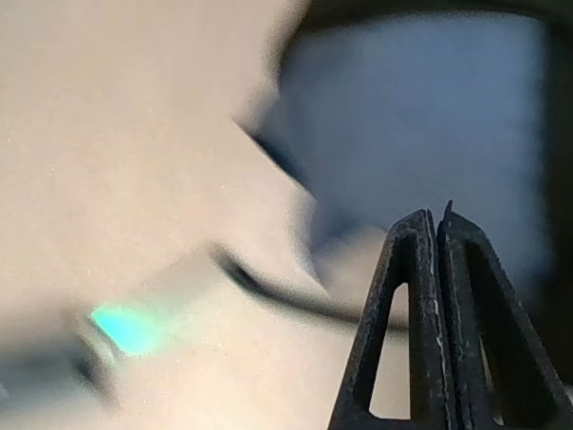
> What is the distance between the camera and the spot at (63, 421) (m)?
0.878 m.
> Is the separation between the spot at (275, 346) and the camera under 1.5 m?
Yes.
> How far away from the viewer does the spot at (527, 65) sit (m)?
0.301 m.
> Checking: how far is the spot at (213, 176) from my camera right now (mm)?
951 mm.
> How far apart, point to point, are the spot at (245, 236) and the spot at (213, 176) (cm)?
10.6 cm.
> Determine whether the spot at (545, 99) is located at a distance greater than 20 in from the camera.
No.
